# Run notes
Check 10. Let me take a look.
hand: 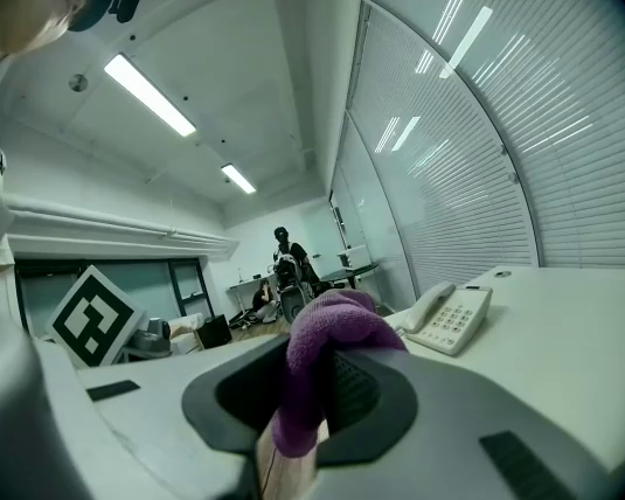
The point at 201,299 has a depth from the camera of 3.6 meters.
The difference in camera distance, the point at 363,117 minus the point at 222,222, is -3.4 meters.
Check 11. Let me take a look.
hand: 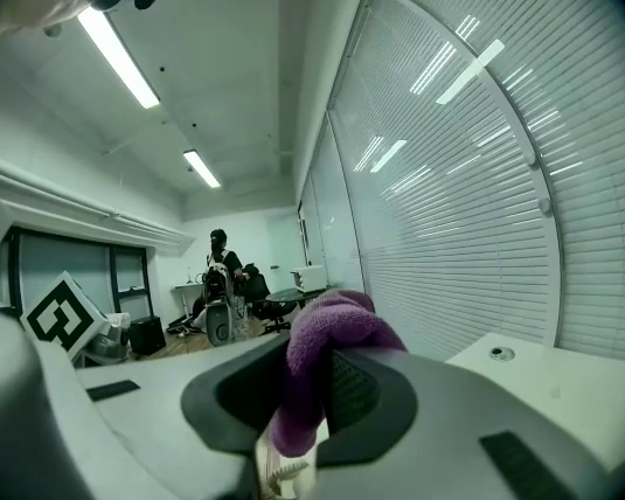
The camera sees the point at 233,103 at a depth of 2.0 meters.
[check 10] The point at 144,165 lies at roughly 2.1 meters from the camera.
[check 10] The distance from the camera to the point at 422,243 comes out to 1.2 meters.
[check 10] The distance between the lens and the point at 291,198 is 4.7 meters.
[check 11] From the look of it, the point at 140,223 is 2.1 meters from the camera.
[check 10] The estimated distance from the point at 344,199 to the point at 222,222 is 3.5 meters.
